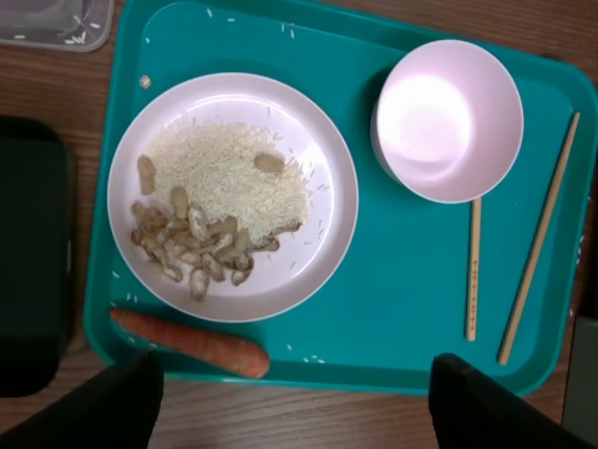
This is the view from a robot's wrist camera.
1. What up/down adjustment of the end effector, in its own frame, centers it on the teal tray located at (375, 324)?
down: 16.0 cm
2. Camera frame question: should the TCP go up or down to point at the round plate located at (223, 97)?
up
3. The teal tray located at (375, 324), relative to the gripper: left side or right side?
right
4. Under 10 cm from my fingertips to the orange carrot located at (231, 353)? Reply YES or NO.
NO
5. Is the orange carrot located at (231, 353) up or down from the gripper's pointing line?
down
